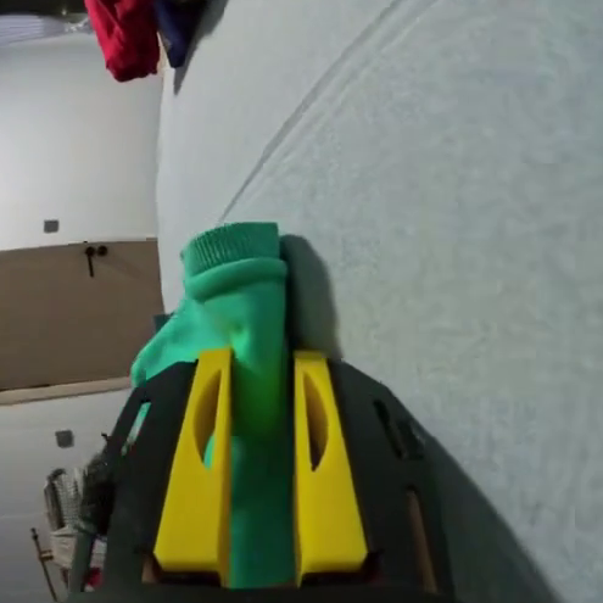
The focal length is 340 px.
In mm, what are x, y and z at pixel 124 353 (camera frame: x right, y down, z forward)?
(-1100, 296, 1929)

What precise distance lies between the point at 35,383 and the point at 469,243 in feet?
7.766

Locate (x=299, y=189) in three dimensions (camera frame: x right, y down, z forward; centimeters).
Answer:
(-0.1, -5.8, 17.3)

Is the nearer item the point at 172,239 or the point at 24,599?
the point at 172,239

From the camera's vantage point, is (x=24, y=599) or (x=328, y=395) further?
(x=24, y=599)

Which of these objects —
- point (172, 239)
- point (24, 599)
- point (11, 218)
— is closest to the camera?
point (172, 239)

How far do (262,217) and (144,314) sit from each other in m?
1.946

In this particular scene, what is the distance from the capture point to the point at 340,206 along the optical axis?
5.63 inches

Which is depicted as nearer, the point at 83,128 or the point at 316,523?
the point at 316,523

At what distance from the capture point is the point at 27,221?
6.350 ft

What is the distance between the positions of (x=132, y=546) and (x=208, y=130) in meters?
0.354

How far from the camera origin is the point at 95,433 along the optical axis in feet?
5.830

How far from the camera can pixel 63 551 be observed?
1.103 metres

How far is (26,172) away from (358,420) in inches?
118.58

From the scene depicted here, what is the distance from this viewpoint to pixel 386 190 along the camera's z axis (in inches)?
4.78

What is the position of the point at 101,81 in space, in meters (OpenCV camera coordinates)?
(-1.680, -2.065, 2.437)

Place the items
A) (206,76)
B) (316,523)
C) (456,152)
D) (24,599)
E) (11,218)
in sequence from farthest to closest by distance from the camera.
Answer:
(11,218), (24,599), (206,76), (456,152), (316,523)

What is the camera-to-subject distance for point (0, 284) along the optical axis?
145.1 centimetres

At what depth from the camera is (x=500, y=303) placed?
0.276 ft

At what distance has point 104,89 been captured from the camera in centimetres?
242.8

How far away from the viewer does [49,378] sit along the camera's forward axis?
67.52 inches

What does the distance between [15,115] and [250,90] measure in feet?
10.823

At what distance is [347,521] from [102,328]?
6.956 feet
